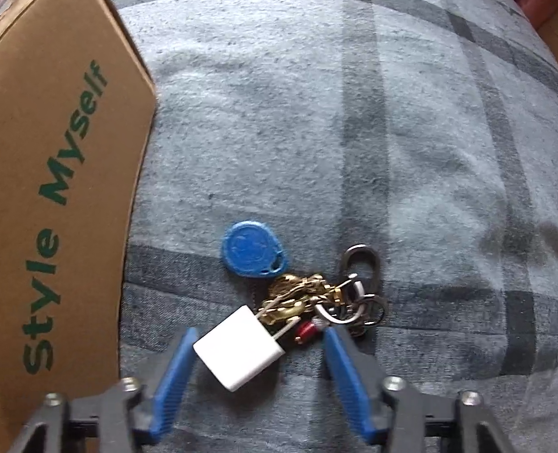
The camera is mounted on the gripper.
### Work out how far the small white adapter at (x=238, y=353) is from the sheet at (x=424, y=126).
Roughly 0.166 metres.

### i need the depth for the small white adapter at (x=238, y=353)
That's 0.105 metres.

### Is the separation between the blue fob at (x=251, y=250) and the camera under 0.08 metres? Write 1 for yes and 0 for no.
0

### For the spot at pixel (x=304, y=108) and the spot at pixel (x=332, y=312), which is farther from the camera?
Probably the spot at pixel (x=304, y=108).

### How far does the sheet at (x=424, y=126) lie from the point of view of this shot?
It's 0.149 metres away.

